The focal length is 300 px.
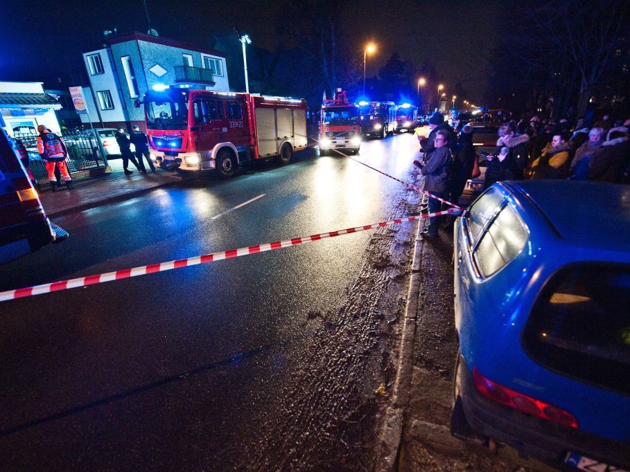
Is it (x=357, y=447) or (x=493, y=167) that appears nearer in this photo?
(x=357, y=447)

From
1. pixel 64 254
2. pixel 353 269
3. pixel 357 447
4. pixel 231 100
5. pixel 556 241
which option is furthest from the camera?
pixel 231 100

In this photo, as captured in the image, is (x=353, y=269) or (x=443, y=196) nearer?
(x=353, y=269)

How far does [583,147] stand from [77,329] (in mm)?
8243

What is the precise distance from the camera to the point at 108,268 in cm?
472

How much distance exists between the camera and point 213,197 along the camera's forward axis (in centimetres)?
875

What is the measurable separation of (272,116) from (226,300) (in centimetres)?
1116

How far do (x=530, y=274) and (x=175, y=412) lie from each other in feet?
8.67

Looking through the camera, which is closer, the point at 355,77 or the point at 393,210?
the point at 393,210

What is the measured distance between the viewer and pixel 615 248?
1.40 meters

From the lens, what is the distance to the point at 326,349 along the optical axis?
300 cm

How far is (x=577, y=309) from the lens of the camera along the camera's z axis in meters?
1.62

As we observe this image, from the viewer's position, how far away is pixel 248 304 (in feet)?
12.3

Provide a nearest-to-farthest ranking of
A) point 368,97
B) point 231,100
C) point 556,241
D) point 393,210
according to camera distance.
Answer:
1. point 556,241
2. point 393,210
3. point 231,100
4. point 368,97

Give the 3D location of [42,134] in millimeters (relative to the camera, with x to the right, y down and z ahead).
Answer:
(-8200, -3062, 9358)

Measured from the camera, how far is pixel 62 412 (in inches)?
97.2

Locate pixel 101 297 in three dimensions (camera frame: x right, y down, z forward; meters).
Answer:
(-2.76, 0.80, 4.00)

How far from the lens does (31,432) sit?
91.3 inches

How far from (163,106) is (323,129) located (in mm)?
8350

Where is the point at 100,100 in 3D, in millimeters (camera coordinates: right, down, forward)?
(-21883, -13942, 31639)

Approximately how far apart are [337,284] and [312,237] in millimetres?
729

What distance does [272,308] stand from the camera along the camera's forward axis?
3.66 metres

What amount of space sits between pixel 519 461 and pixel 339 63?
37.2m
